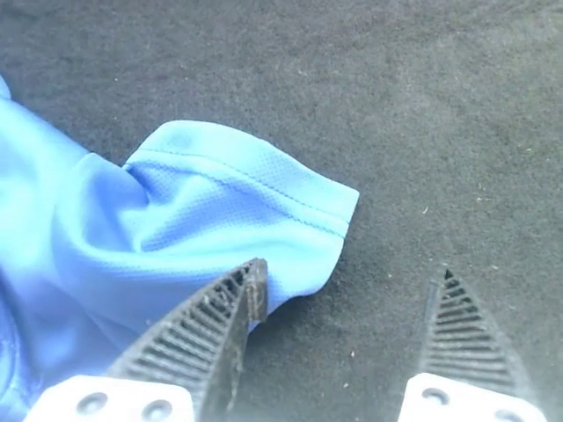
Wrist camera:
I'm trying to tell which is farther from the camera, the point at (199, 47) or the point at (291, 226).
point at (199, 47)
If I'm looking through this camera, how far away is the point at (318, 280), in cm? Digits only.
13.3
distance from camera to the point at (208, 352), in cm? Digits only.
9.0
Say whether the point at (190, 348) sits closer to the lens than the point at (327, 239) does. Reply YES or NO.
YES
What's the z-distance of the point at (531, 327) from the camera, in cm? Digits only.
14.0
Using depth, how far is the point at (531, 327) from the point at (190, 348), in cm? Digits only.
12.0
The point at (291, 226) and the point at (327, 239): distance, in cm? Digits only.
1.3
